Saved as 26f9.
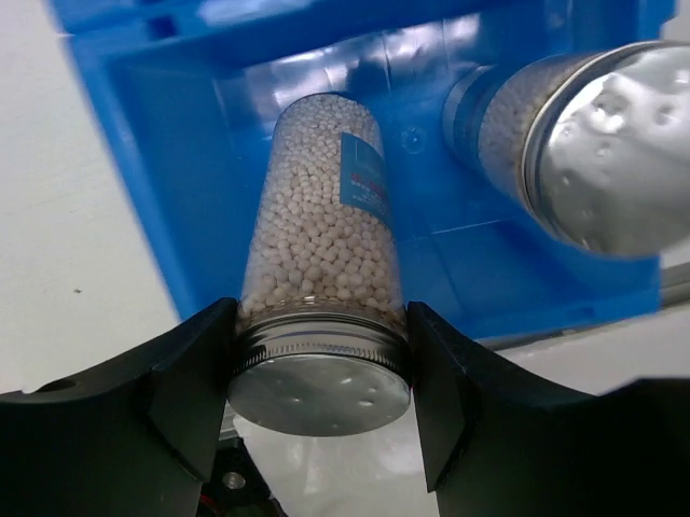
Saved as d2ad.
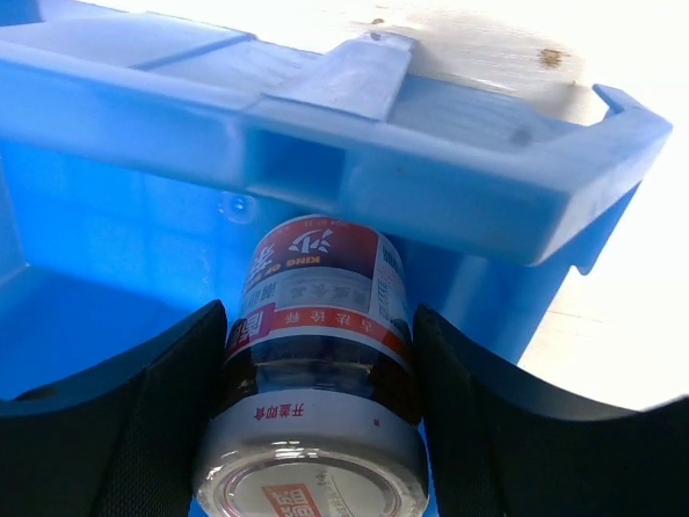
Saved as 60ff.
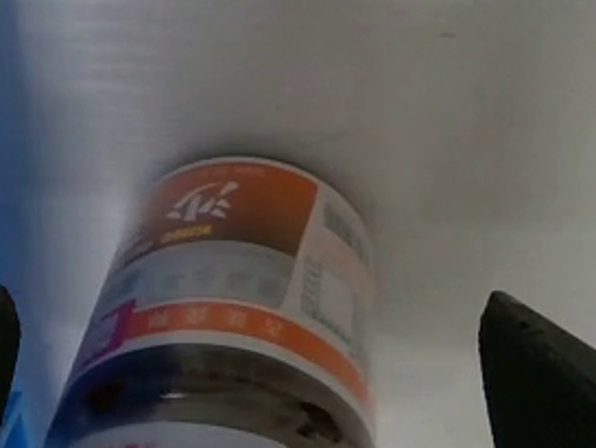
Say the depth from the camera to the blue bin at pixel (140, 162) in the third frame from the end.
6.4 inches
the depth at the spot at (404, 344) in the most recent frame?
9.1 inches
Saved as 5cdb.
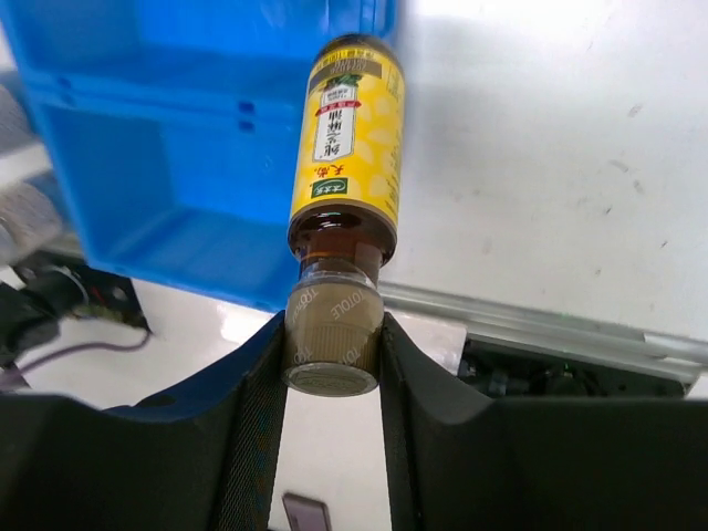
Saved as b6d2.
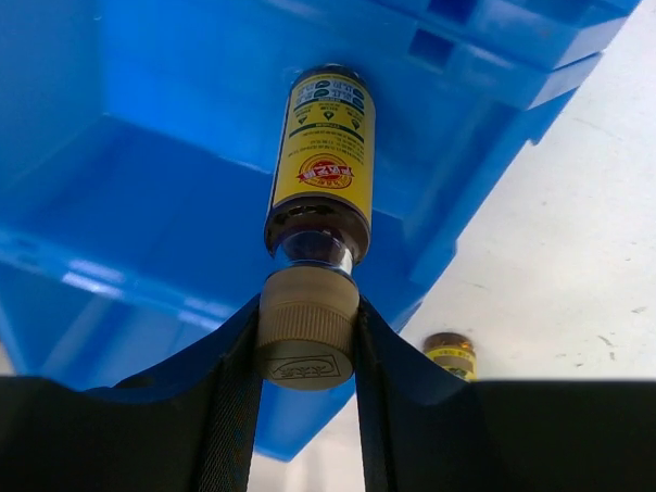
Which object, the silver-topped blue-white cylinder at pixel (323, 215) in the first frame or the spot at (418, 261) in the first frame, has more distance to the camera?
The spot at (418, 261) in the first frame
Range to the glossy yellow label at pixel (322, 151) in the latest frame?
6.4 inches
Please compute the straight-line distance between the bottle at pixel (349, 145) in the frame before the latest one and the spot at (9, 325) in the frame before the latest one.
19.5 inches
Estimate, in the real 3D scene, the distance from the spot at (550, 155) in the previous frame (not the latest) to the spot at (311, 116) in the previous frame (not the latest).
8.9 inches
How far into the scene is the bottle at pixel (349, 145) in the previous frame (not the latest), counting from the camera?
6.1 inches
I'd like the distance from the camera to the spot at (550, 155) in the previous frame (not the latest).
12.7 inches
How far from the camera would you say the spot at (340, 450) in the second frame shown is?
3.6 inches
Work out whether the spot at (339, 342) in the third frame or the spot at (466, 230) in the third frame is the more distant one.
The spot at (466, 230) in the third frame
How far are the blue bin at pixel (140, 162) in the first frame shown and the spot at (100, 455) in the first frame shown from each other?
5.0 inches
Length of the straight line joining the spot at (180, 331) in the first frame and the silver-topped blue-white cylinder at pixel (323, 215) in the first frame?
2.4 inches
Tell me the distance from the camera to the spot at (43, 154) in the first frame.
10.9 inches
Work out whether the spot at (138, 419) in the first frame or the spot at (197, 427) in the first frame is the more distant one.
The spot at (197, 427) in the first frame
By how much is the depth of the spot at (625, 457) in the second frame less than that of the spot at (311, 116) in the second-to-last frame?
5.0 inches
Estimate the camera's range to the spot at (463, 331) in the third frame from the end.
8.9 inches
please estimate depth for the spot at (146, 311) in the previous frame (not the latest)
22.6 inches
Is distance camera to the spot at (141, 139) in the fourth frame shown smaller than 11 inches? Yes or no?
No
